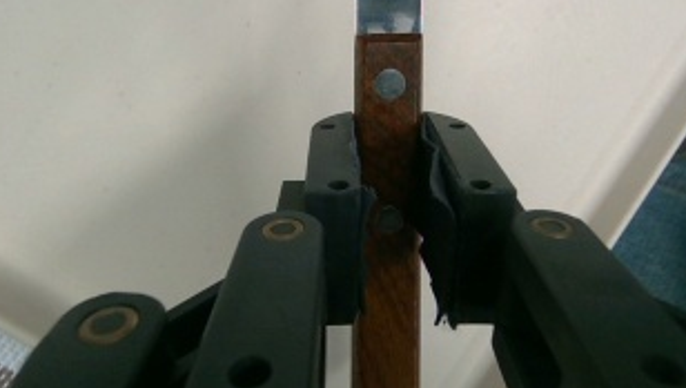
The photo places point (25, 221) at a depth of 12.1 cm.
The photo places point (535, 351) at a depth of 7.1 cm.
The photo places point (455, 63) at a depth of 15.2 cm.
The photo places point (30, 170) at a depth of 12.0 cm.
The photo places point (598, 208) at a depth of 17.1 cm.
